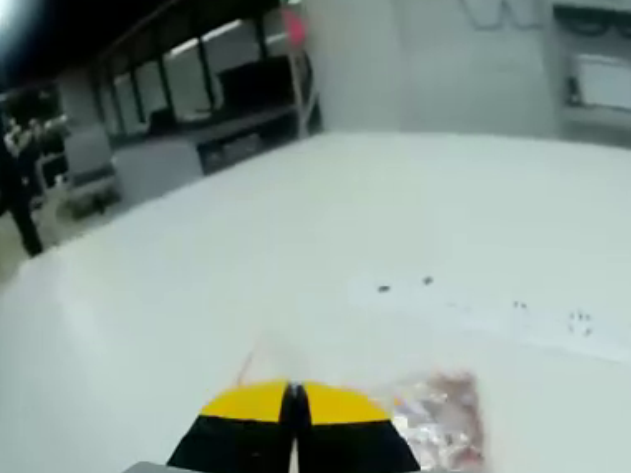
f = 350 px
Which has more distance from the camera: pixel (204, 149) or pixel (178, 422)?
pixel (204, 149)
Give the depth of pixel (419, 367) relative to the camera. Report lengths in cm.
18.7
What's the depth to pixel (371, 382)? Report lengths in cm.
18.4
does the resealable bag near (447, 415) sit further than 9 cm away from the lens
Yes.
